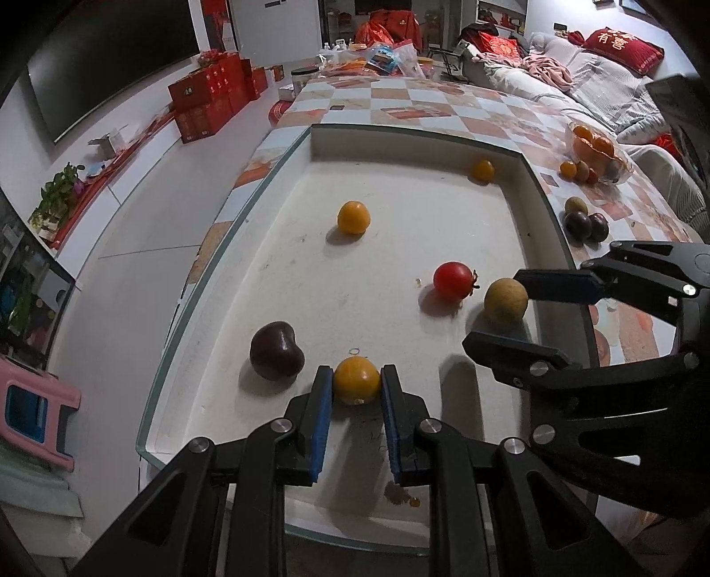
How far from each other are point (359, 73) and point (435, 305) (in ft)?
3.104

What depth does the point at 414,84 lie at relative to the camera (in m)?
0.397

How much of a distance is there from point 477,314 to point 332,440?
0.105m

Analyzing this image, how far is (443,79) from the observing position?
217.2 centimetres

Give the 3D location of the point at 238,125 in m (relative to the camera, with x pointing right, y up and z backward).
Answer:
(-0.927, 1.375, -1.641)

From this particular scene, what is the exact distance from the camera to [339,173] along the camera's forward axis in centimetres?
22.9

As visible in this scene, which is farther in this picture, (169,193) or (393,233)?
(169,193)

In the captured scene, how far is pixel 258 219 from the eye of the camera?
0.576ft

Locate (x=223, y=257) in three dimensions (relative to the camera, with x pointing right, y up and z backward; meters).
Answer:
(-0.078, 0.027, -0.144)

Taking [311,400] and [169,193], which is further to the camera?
[169,193]

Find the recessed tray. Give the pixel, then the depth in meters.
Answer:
(400, 275), 0.164 meters

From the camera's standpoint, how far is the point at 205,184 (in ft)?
4.007

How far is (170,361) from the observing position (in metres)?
0.109

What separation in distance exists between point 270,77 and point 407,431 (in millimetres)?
3526

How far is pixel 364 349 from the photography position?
0.140 meters

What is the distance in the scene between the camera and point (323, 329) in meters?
0.147

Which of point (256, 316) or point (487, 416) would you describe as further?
point (256, 316)

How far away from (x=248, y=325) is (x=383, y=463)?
10.5cm
